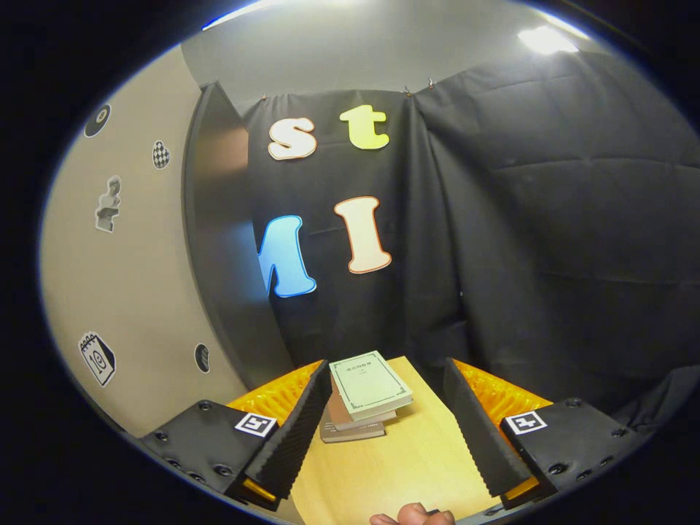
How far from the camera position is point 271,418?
0.07 metres

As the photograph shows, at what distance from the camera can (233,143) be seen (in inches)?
16.38

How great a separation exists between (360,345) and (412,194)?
0.68 meters

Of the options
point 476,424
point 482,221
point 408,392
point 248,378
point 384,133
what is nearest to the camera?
point 476,424

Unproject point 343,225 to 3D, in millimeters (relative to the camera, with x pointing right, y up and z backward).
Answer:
(-24, 146, -812)

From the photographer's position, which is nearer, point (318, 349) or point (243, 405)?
point (243, 405)

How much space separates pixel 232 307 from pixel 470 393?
37.4cm

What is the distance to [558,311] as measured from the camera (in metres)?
0.46

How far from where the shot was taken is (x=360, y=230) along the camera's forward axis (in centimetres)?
81.8

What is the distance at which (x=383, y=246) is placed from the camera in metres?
0.84

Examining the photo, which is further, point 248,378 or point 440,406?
point 440,406

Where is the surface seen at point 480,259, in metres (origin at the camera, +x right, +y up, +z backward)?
(0.425, 0.012, -0.684)

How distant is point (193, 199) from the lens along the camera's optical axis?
0.26 metres

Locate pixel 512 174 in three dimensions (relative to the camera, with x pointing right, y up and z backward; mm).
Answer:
(473, 308, -527)

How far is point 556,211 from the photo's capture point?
430mm

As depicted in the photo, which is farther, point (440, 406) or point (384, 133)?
point (384, 133)

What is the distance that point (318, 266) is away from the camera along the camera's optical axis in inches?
31.31

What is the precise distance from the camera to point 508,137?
500 mm

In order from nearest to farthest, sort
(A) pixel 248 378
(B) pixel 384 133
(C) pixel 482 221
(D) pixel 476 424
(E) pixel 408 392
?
1. (D) pixel 476 424
2. (A) pixel 248 378
3. (E) pixel 408 392
4. (C) pixel 482 221
5. (B) pixel 384 133

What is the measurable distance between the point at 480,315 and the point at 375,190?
0.64 m

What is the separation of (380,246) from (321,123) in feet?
1.99

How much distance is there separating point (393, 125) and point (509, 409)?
3.531 ft

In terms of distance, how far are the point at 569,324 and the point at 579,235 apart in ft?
0.96
